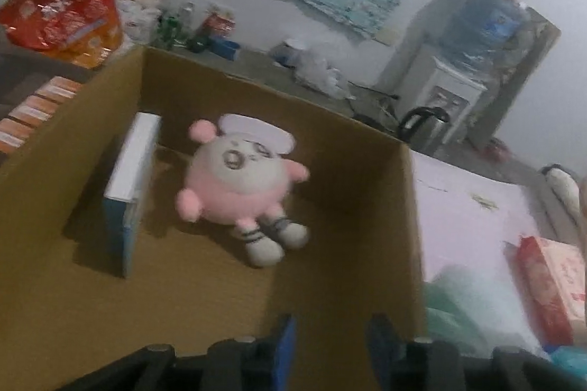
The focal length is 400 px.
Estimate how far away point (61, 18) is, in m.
0.894
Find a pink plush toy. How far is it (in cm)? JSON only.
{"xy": [238, 181], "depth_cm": 32.1}
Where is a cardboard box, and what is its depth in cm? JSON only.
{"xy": [21, 303], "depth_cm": 22.5}
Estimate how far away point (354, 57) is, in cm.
167.1
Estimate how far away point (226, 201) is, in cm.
32.1
